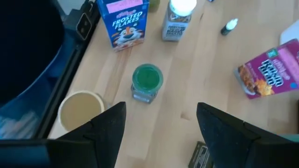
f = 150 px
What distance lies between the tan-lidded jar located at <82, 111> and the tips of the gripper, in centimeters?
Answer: 13.0 cm.
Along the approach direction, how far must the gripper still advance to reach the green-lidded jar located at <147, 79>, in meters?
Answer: 0.108 m.
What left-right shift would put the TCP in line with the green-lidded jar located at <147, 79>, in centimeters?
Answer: 1.2 cm left.
